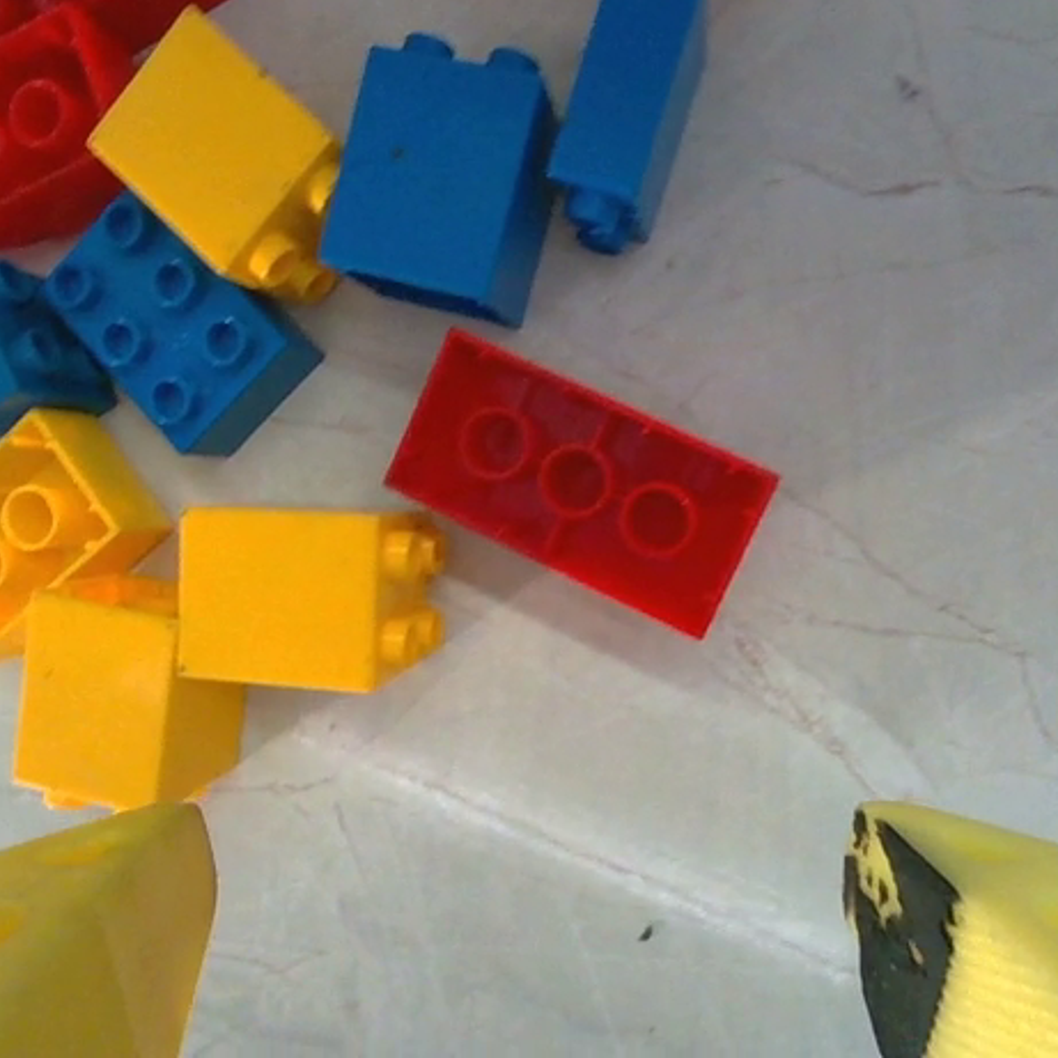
Prompt: Determine the physical width of the flat red brick seen at x=579, y=478.
Response: 3.2 cm

Prompt: Compute the real length of the flat red brick seen at x=579, y=478.
Response: 6.3 cm

Prompt: Compute the depth of the flat red brick seen at x=579, y=478 in camera coordinates.
Response: 16.2 cm

Prompt: How far is the yellow brick seen at x=299, y=600 from where the picture was taken?
Response: 16.0 cm

